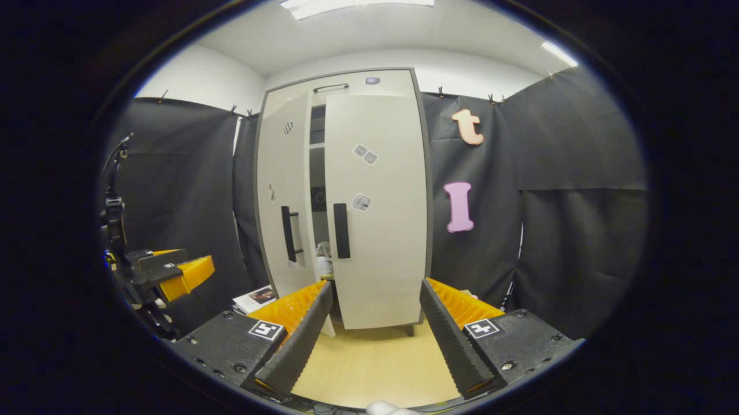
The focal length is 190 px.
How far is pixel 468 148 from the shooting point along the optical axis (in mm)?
961

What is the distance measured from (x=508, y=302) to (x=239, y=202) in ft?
6.989

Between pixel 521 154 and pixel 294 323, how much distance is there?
51.81 inches

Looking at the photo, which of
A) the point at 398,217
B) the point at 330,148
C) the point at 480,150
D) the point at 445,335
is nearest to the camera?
the point at 445,335

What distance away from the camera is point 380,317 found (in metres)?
0.486

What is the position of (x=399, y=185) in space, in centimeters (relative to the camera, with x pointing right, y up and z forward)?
(7.5, 7.5, 45.1)

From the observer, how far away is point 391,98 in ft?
1.376

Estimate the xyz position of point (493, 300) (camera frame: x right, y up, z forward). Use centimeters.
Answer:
(94.4, -76.8, 101.1)

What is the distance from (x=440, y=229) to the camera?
103.9cm

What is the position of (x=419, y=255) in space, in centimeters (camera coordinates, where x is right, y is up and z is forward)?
(13.8, -13.7, 48.8)

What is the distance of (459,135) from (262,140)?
1.059m

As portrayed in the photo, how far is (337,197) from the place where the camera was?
0.421m

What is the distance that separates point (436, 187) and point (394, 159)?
2.202 feet

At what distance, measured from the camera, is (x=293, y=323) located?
0.263ft

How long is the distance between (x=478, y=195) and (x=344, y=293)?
0.969m

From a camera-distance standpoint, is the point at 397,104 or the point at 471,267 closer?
the point at 397,104

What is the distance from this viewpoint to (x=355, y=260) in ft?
1.479

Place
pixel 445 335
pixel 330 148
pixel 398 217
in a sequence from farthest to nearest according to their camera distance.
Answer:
pixel 398 217
pixel 330 148
pixel 445 335

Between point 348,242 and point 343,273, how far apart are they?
0.102 metres

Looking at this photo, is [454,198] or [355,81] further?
[454,198]

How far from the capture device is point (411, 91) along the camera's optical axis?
0.443 m

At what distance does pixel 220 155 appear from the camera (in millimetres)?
821

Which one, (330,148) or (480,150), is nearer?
(330,148)
